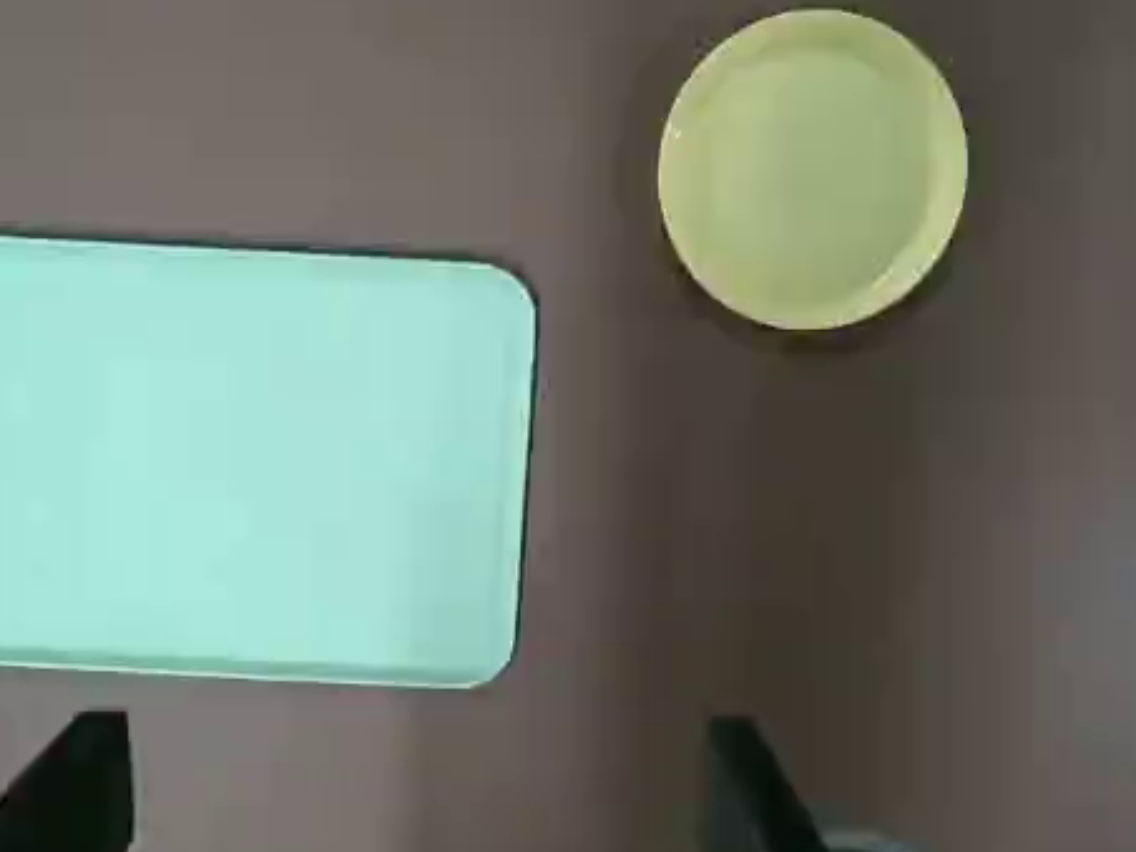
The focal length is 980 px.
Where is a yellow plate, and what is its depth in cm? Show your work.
Pixel: (810, 169)
Edge pixels: (796, 10), (828, 330)
Span in pixels = √((828 − 796)² + (330 − 10)²) = 322 px
Real span ≈ 18.9 cm
Depth = focal length × real span / span in pixels = 980 × 18.9 / 322 = 57.5 cm
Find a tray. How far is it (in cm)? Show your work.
Pixel: (219, 458)
Edge pixels: (199, 675), (222, 248)
Span in pixels = √((222 − 199)² + (675 − 248)²) = 428 px
Real span ≈ 27.1 cm
Depth = focal length × real span / span in pixels = 980 × 27.1 / 428 = 62.1 cm
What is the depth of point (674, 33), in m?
0.582
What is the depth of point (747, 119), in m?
0.585
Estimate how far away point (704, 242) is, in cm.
58.7
